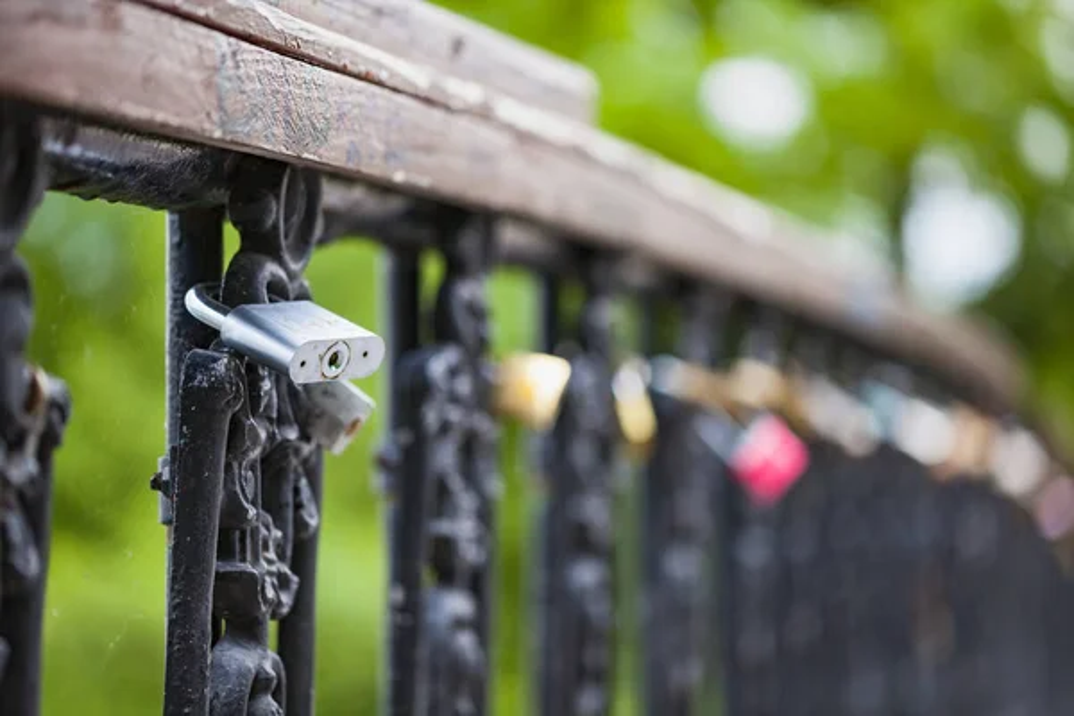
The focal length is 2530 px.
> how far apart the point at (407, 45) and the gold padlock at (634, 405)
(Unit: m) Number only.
0.447
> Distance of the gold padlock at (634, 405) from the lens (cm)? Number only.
147.9
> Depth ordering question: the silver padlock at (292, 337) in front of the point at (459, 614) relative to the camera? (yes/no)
yes
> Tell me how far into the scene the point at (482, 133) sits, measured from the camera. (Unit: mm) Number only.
1122
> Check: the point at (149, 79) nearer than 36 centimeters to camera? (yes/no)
no
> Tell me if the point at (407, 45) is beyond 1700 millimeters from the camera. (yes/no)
no
